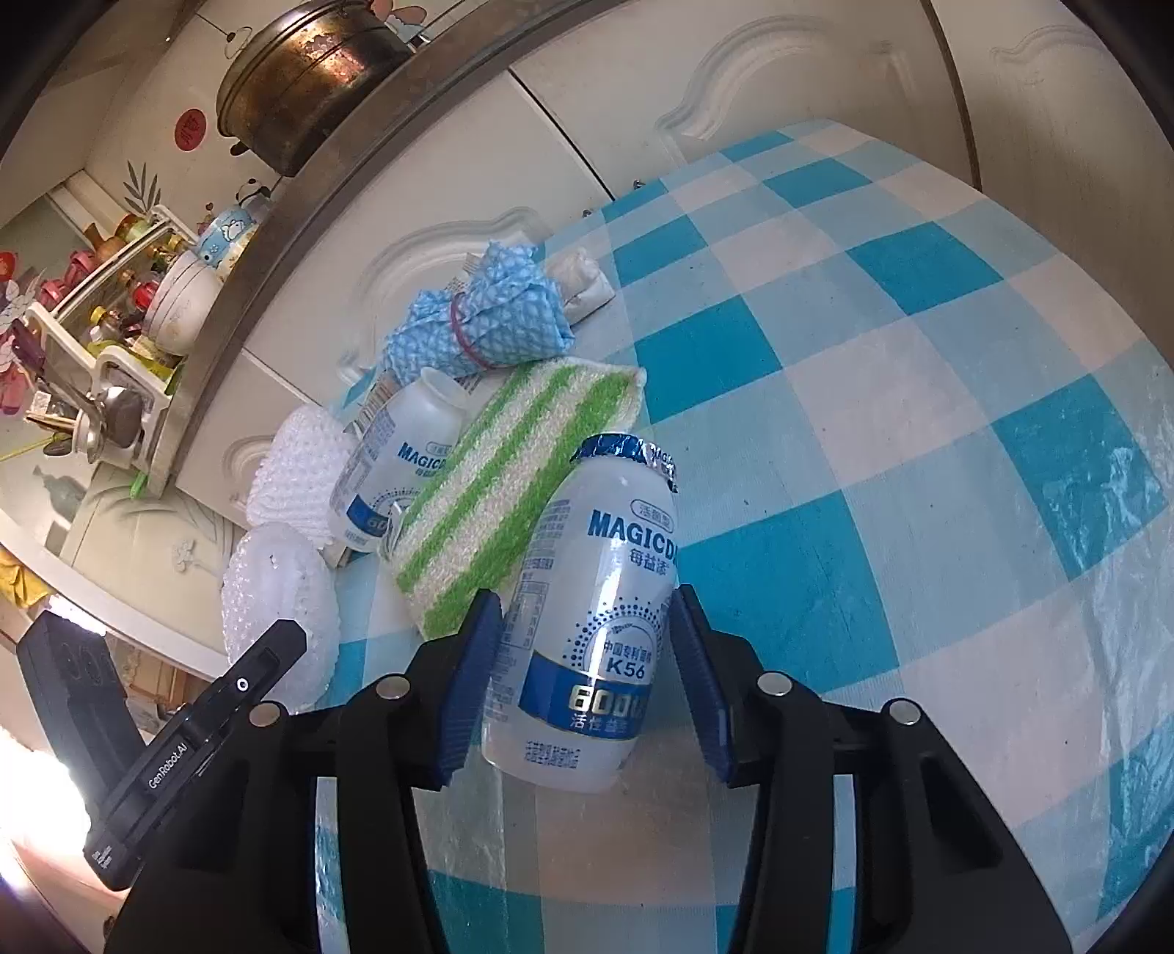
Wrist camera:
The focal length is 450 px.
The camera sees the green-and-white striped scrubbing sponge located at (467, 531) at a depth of 16.7 cm.
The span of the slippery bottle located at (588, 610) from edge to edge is 3.8 cm.
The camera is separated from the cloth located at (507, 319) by 18.0 cm.
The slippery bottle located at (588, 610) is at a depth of 10.0 cm.
